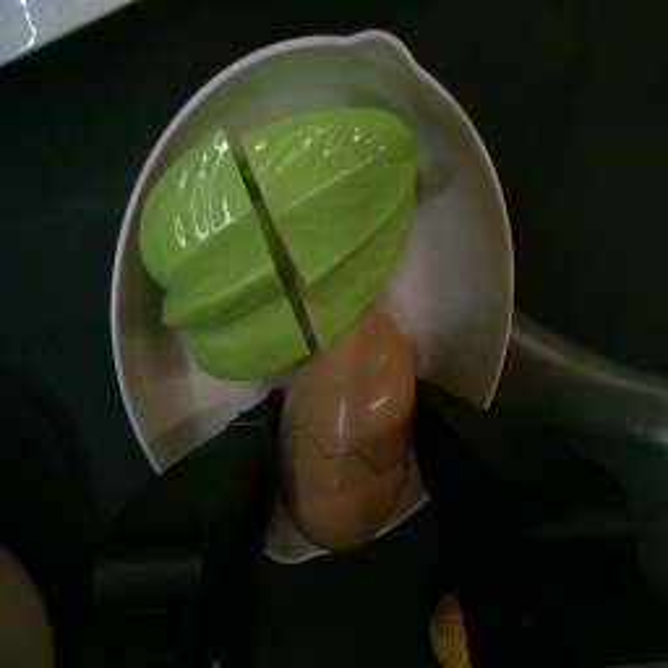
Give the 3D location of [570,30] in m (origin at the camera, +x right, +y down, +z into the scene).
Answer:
(0.074, -0.072, 0.127)

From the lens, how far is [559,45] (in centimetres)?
12.8

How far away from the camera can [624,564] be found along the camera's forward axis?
0.07 meters

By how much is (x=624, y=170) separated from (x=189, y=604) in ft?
0.55

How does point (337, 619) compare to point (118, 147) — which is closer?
point (118, 147)

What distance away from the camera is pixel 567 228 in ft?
0.48

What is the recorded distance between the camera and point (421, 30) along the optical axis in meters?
0.12

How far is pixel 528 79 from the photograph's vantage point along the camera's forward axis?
0.13m

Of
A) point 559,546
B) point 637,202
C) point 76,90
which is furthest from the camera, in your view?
point 637,202

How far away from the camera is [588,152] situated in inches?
5.46

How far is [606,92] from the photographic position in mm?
134

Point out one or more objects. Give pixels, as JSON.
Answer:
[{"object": "white bowl", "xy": [465, 251]}, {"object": "halved green star fruit", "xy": [322, 210]}, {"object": "brown egg", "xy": [348, 431]}]

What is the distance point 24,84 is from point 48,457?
0.288ft

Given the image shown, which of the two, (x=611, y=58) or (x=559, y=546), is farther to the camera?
(x=611, y=58)

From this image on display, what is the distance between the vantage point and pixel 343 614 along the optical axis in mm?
183

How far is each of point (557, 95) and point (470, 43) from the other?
33mm

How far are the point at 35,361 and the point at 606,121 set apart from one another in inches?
7.73

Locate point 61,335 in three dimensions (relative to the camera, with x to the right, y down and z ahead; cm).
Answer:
(-8.6, 0.0, 12.7)
